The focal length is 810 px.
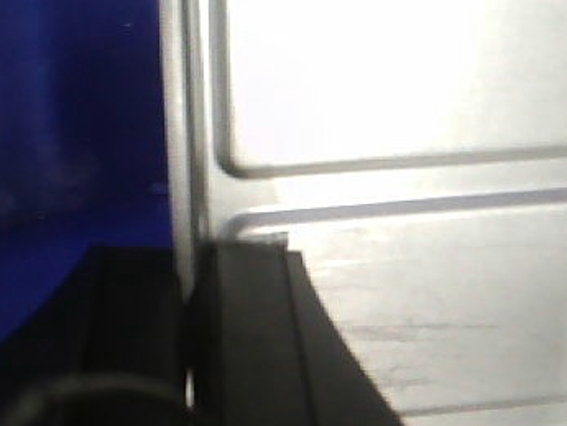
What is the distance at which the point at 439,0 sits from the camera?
0.122 metres

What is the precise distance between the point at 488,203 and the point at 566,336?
0.030 meters

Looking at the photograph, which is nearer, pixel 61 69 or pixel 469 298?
pixel 469 298

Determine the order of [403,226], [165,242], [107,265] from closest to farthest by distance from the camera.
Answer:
1. [107,265]
2. [403,226]
3. [165,242]

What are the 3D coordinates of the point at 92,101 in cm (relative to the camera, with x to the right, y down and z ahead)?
(-8.2, -4.8, 34.2)

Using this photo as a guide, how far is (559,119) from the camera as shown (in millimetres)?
132

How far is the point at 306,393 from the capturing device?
0.086m

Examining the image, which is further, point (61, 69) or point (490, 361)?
point (61, 69)

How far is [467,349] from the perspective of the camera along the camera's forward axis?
14.4 cm

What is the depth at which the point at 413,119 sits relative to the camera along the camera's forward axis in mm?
127

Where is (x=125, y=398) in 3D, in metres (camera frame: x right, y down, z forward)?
(-0.015, 0.018, 0.080)

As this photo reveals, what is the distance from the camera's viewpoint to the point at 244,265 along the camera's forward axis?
11.0cm

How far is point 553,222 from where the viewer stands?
13.9cm

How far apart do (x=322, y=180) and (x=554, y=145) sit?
37 millimetres

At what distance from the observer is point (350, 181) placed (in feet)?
0.421

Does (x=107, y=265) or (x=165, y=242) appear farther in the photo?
(x=165, y=242)

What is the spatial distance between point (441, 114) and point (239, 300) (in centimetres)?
4.7

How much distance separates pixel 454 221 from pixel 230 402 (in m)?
0.063

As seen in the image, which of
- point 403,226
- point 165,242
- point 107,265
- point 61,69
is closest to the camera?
point 107,265

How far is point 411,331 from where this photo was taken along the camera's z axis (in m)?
0.140

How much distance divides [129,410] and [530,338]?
0.087 m

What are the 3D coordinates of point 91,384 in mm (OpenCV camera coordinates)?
(-19, 17, 80)
